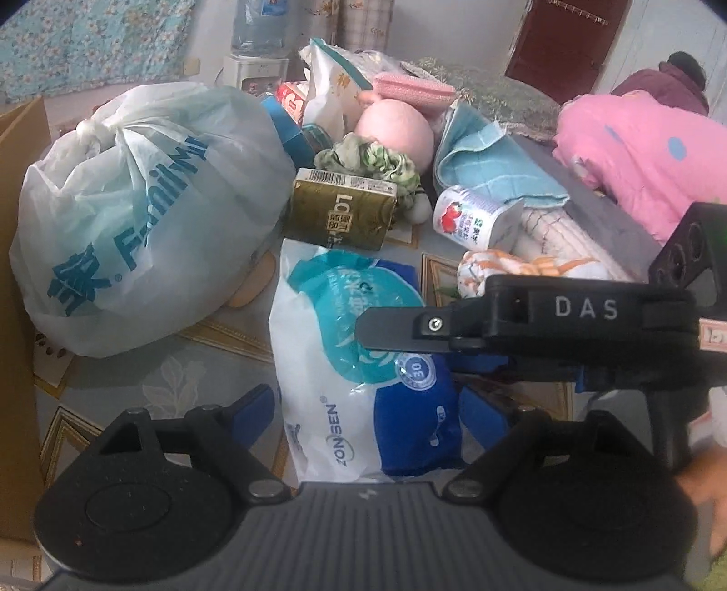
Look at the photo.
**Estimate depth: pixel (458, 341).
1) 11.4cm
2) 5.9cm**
1)

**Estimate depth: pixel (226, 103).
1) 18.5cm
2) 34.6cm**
1)

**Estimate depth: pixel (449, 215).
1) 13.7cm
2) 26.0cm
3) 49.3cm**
2)

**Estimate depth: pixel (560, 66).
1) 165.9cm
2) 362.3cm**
1)

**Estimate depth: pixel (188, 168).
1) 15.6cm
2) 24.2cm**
1)

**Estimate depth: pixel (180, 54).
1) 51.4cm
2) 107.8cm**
2)

